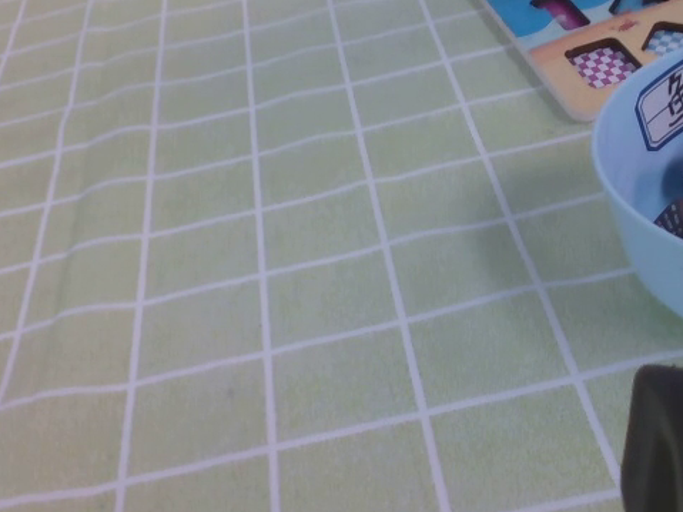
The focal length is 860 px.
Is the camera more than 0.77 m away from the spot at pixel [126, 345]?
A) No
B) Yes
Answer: A
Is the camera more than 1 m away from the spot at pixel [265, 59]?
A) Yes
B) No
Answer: B
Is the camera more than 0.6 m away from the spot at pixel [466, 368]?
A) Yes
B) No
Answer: B
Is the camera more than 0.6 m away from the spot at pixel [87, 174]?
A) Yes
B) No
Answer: B
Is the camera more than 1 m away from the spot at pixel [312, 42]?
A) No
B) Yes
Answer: A
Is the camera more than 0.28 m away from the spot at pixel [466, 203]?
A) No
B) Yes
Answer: B
